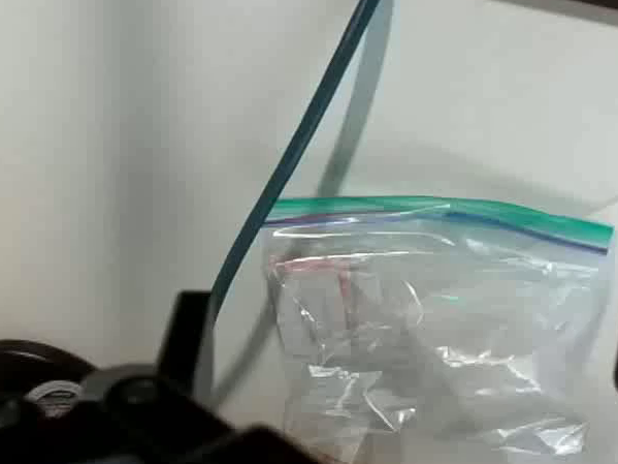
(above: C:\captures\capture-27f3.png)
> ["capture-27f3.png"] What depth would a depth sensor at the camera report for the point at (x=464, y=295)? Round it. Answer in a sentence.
The estimated depth of the point at (x=464, y=295) from the camera is 42 centimeters.
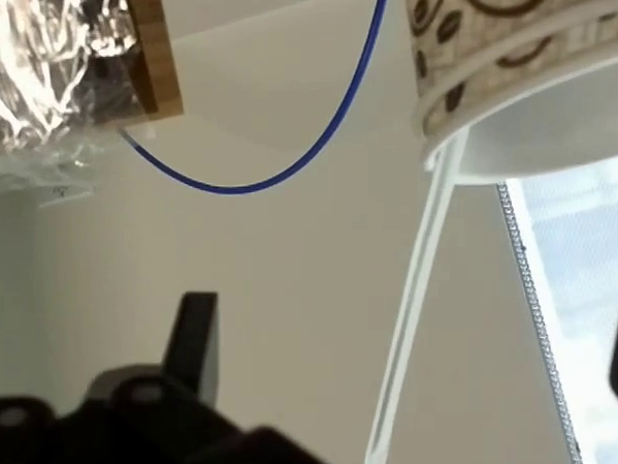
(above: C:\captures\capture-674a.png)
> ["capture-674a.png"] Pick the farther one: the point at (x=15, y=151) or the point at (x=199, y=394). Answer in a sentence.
Depth comparison of the point at (x=15, y=151) and the point at (x=199, y=394): the farther is the point at (x=15, y=151).
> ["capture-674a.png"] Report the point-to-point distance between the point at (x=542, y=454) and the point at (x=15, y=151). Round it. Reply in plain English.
Straight-line distance, the point at (x=542, y=454) to the point at (x=15, y=151): 63 centimeters.
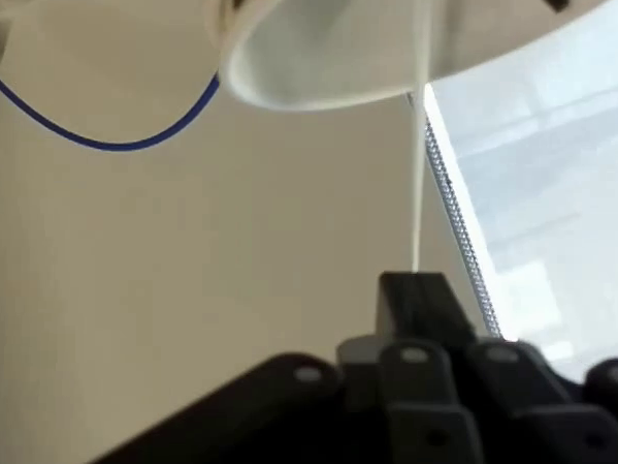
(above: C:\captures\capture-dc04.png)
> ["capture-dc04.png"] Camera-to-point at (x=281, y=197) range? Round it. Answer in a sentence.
In camera coordinates, the point at (x=281, y=197) has a depth of 73 centimeters.
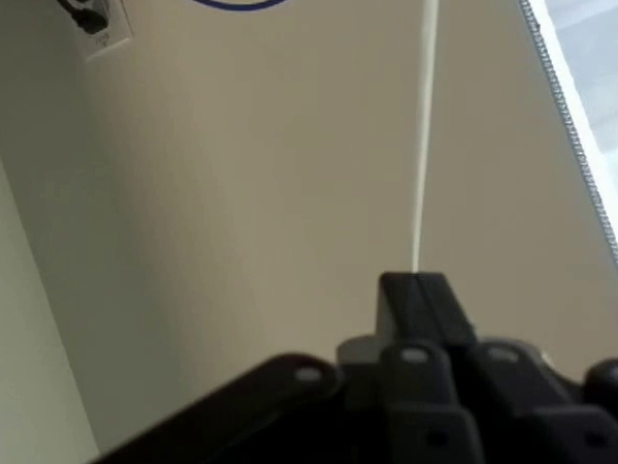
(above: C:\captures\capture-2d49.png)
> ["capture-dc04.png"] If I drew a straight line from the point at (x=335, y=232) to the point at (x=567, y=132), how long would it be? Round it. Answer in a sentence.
The distance from the point at (x=335, y=232) to the point at (x=567, y=132) is 25 centimeters.
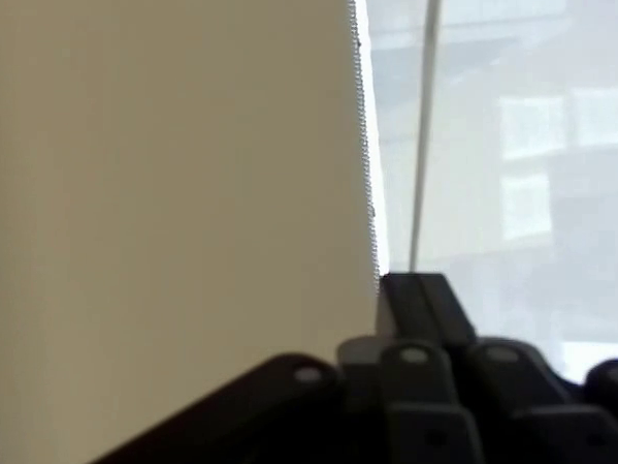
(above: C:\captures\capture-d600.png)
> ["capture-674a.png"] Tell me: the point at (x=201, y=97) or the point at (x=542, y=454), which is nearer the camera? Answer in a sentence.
Weighing the point at (x=201, y=97) against the point at (x=542, y=454) for camera distance, the nearer is the point at (x=542, y=454).
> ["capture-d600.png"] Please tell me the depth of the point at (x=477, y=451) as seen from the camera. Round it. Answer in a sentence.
The z-distance from the camera to the point at (x=477, y=451) is 10 centimeters.
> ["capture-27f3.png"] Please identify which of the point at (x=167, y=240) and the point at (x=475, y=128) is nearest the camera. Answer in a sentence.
Of the point at (x=167, y=240) and the point at (x=475, y=128), the lower depth value goes to the point at (x=475, y=128).
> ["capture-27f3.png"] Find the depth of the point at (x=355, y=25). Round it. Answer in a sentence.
The distance between the lens and the point at (x=355, y=25) is 35 centimeters.
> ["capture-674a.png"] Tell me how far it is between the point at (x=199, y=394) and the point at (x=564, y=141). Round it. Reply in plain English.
Straight-line distance, the point at (x=199, y=394) to the point at (x=564, y=141): 14 centimeters.
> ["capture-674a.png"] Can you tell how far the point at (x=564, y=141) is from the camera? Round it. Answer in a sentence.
The point at (x=564, y=141) has a depth from the camera of 22 centimeters.
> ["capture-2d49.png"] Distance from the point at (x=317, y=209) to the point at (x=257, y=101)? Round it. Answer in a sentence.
The estimated distance from the point at (x=317, y=209) to the point at (x=257, y=101) is 14 centimeters.
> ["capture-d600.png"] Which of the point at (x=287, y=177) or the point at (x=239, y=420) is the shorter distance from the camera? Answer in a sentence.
Between the point at (x=287, y=177) and the point at (x=239, y=420), the one more in the foreground is the point at (x=239, y=420).
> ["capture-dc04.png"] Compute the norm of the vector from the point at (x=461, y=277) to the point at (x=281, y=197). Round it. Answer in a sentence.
The estimated distance from the point at (x=281, y=197) to the point at (x=461, y=277) is 19 centimeters.
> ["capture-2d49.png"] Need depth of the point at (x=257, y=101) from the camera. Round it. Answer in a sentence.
The point at (x=257, y=101) has a depth from the camera of 87 centimeters.
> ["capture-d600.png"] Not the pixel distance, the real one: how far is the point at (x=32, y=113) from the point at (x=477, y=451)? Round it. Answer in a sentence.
In the real scene, the point at (x=32, y=113) and the point at (x=477, y=451) are separated by 82 centimeters, point to point.
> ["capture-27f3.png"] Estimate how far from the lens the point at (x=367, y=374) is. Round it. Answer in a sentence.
The point at (x=367, y=374) appears at a camera distance of 46 centimeters.
